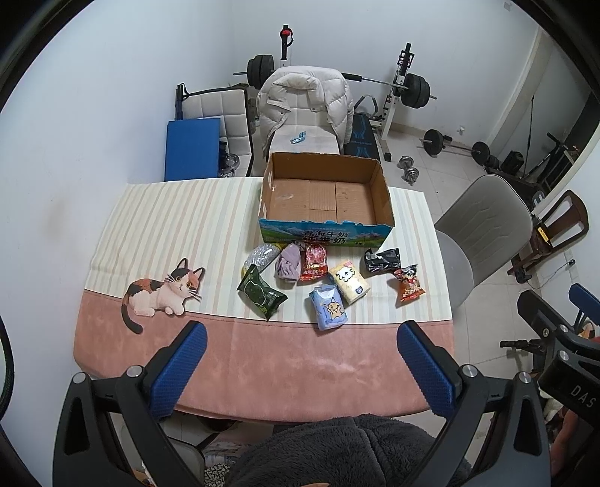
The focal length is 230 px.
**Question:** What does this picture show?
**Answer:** A robot's blue-padded grippers are held over a table with an open cardboard box and a group of small packets, in a room with gym equipment.

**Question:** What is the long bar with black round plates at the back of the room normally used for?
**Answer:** Lifting weights for exercise

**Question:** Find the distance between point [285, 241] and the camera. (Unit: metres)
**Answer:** Around 0.606 meters.

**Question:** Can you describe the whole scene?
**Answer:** A table with a striped cloth and a pink section decorated with a cat holds an open cardboard box and several small colourful packets. Two black gripper arms with blue pads reach in from the bottom of the view. Behind the table are chairs, a white padded coat or cover on one of them, and weightlifting equipment on a tiled floor.

